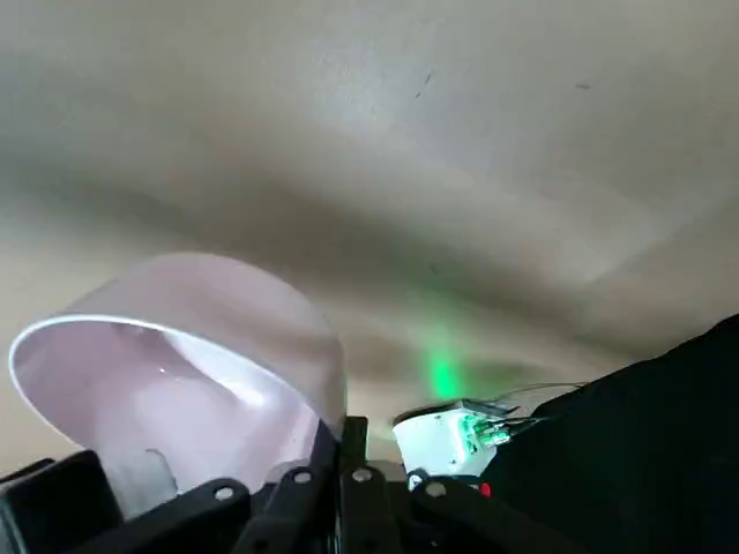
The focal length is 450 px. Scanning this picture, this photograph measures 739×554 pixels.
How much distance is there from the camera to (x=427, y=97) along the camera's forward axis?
279 millimetres

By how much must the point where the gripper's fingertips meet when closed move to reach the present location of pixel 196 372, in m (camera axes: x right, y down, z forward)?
(-0.074, -0.010, 0.056)

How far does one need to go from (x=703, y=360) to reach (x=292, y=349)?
0.74 m

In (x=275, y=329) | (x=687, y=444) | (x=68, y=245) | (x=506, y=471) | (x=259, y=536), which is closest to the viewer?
(x=259, y=536)

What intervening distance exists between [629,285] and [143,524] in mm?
545

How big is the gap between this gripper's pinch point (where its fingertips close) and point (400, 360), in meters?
0.46

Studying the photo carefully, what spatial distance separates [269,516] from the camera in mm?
90

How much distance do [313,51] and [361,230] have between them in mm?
156

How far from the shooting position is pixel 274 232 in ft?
1.20

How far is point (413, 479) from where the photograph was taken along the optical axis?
739mm

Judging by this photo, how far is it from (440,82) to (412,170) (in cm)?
7.0

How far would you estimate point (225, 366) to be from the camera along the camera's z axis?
8.21 inches

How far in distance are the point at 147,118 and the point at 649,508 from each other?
78.5 cm

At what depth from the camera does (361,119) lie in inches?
11.27

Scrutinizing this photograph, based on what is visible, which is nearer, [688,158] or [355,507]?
[355,507]

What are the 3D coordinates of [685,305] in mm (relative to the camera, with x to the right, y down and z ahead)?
(405, 34, 572)

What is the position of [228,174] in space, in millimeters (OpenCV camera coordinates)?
(-99, -72, 309)

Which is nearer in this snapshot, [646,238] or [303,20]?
[303,20]

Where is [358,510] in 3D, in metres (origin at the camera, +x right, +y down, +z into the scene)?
(-0.003, 0.048, 0.093)

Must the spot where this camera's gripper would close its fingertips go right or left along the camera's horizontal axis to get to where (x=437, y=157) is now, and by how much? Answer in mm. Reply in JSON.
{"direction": "right", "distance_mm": 56}

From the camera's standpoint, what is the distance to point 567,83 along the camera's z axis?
282 mm

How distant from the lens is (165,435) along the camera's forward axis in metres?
0.20

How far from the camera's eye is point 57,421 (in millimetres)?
166

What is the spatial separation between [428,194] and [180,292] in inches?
9.80

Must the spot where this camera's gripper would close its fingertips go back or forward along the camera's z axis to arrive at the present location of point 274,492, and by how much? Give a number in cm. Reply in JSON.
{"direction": "back", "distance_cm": 5.2}

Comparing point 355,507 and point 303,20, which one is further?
point 303,20

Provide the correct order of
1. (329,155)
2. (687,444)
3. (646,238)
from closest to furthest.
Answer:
(329,155) → (646,238) → (687,444)
